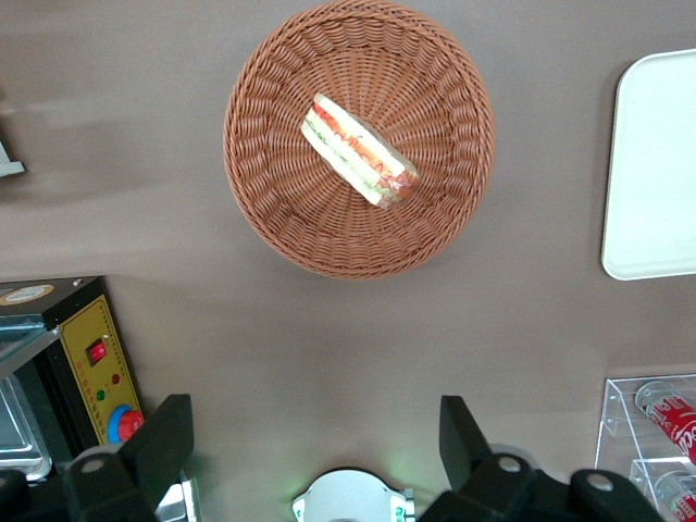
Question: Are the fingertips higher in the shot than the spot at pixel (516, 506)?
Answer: Yes.

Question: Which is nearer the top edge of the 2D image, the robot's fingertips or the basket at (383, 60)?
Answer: The basket at (383, 60) is closer to the top edge than the robot's fingertips.

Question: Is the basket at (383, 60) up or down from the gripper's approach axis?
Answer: The gripper should go up.

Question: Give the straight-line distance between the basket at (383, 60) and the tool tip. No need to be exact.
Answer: Looks like 41 cm.

